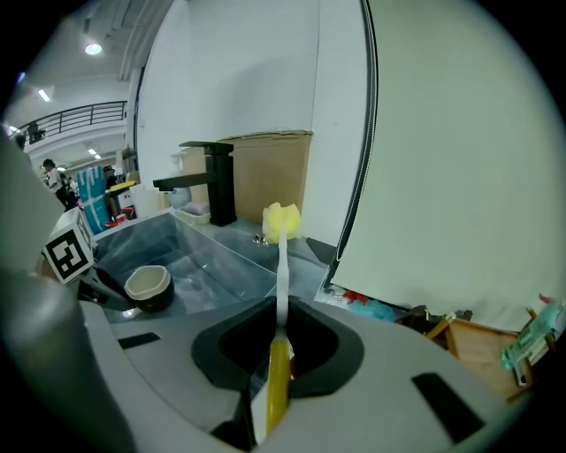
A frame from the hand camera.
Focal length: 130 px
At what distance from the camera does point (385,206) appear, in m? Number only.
0.255

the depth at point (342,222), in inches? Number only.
10.3

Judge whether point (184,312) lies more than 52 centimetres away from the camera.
No.

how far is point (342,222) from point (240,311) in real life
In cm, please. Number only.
24.7

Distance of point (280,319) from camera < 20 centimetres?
Yes.

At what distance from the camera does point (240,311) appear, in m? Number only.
0.074

